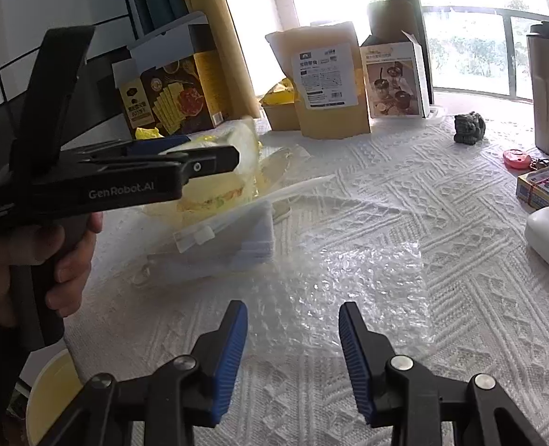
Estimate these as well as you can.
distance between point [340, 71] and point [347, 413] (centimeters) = 41.3
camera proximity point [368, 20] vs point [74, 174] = point [74, 174]
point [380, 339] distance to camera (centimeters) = 8.7
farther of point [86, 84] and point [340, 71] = point [86, 84]
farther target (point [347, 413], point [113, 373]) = point [113, 373]
